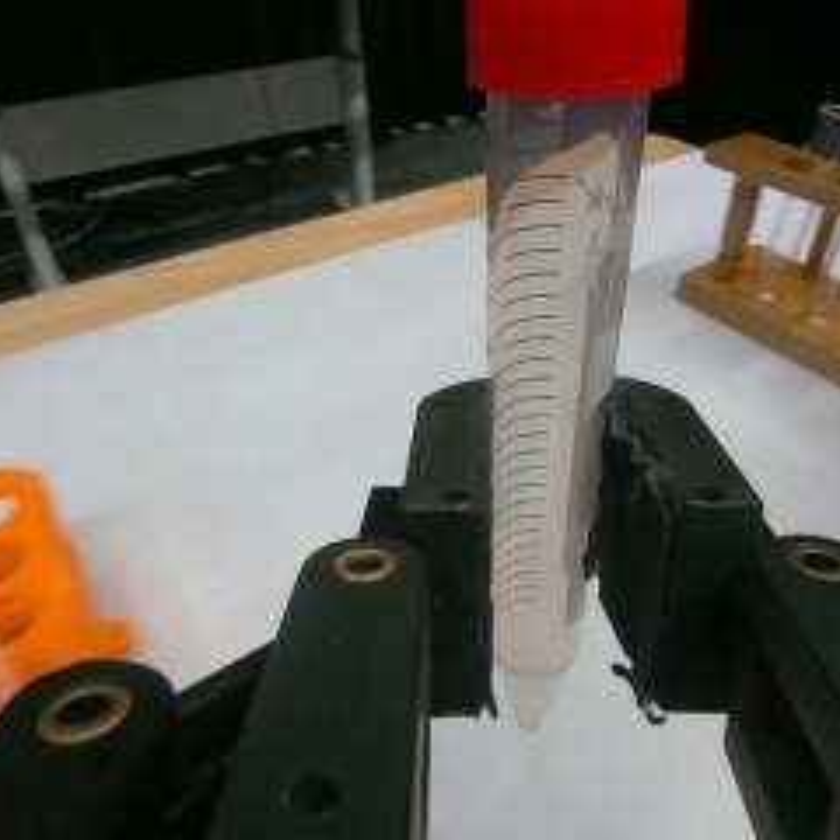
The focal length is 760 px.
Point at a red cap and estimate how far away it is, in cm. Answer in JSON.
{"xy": [554, 47], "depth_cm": 6.7}
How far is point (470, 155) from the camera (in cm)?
230.2
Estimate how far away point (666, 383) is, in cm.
35.9
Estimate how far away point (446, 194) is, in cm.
58.3
